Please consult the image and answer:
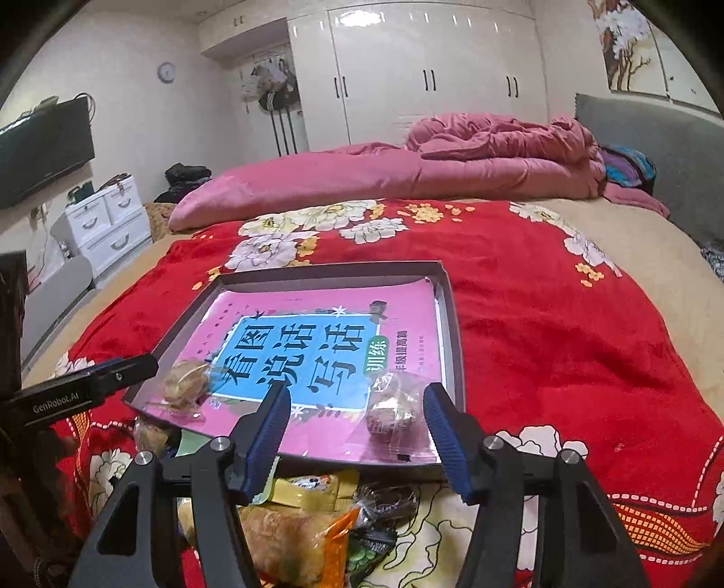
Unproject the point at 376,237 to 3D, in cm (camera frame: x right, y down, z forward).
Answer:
(2.6, -11.4, 39.1)

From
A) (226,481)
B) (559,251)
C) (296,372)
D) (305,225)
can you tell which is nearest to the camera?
(226,481)

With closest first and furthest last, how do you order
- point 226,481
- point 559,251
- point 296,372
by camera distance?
point 226,481
point 296,372
point 559,251

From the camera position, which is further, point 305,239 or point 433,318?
point 305,239

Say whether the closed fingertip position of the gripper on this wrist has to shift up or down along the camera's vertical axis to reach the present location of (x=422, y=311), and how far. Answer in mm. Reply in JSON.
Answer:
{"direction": "up", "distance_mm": 41}

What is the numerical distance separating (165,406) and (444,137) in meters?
0.876

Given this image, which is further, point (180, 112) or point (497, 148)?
point (180, 112)

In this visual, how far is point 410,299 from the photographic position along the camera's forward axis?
0.949 ft

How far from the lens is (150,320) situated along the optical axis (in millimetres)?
332

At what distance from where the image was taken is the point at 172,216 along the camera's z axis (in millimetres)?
739

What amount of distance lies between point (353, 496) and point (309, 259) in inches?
13.00

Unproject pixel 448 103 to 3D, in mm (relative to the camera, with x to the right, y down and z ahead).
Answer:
(797, -1897, 1833)

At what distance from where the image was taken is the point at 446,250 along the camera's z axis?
1.138 feet

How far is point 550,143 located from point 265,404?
0.956 meters

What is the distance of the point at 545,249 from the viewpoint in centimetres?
32.3

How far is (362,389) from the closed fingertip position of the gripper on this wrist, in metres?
0.088

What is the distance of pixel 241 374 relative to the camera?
0.797 ft

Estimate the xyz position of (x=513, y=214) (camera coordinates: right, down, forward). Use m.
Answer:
(0.274, -0.181, 0.414)

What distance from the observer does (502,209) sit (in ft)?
1.435

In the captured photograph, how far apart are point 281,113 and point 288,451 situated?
3462 mm

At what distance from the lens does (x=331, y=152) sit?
0.754m

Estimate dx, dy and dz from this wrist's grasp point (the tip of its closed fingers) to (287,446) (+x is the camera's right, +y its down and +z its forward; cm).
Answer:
(-5.3, 5.8, 5.3)

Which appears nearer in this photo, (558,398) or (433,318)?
(558,398)

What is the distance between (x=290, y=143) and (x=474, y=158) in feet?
9.553

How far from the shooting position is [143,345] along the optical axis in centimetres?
29.9

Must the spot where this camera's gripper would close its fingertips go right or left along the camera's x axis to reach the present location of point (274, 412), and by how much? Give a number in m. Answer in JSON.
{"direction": "left", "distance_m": 0.032}

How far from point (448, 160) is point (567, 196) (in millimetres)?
431
